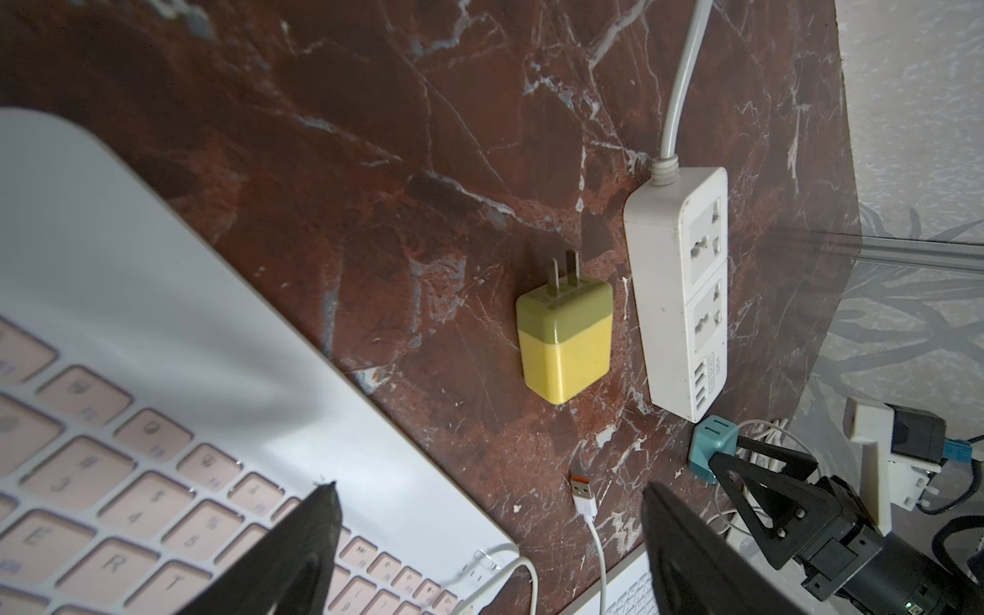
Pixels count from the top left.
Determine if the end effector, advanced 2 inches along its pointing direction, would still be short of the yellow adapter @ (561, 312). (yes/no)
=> Yes.
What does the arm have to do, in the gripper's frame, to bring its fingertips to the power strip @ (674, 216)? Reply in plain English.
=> The fingertips need to go 3.5 inches to the right, 1.9 inches up and 4.2 inches forward.
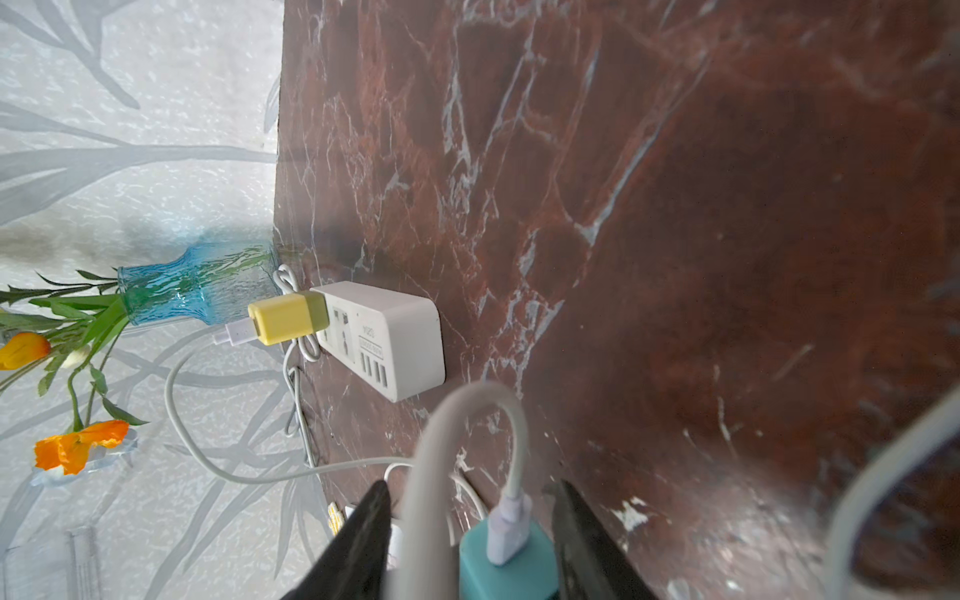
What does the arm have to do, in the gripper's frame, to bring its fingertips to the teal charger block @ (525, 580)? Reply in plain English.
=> The fingertips need to go 0.6 inches to the right, 0.7 inches down and 0.4 inches back.
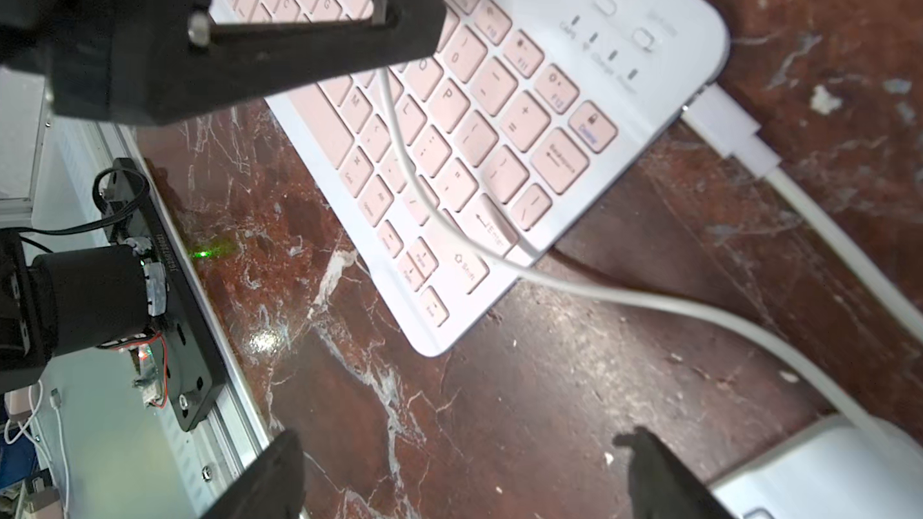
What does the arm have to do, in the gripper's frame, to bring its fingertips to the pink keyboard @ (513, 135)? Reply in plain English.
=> The fingertips need to go 0.6 inches to the right, 1.6 inches up and 3.1 inches forward.
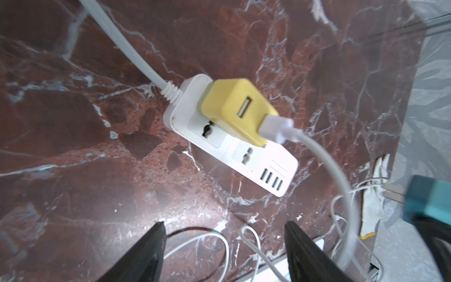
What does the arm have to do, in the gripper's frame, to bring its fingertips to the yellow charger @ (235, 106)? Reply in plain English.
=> The fingertips need to go 0.2 inches to the right, 2.5 inches up and 0.9 inches forward.
